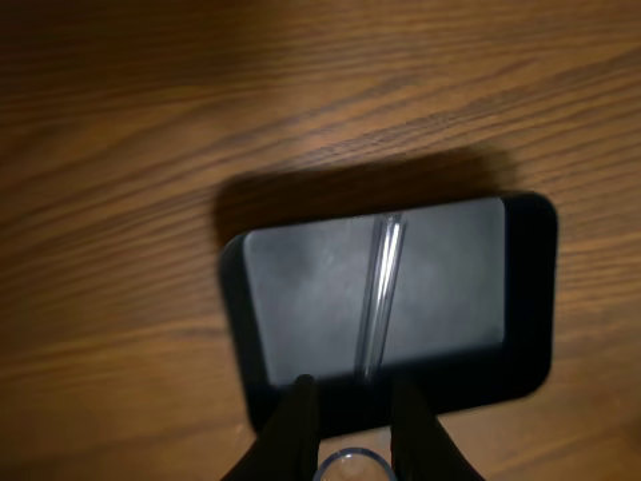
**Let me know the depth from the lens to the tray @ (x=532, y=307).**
~10.2 in

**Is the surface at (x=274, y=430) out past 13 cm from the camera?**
nope

